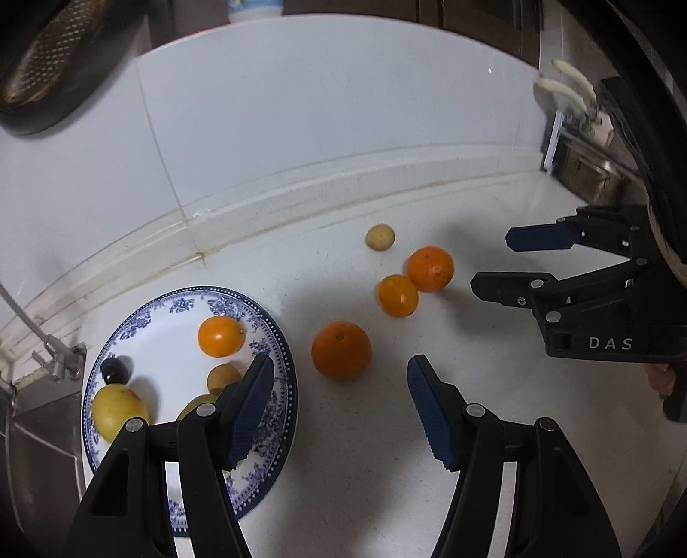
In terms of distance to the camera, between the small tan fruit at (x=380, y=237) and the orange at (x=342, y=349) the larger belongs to the small tan fruit.
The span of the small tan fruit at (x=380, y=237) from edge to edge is 3 cm.
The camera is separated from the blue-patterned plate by 20 cm.
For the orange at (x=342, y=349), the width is 4 cm.
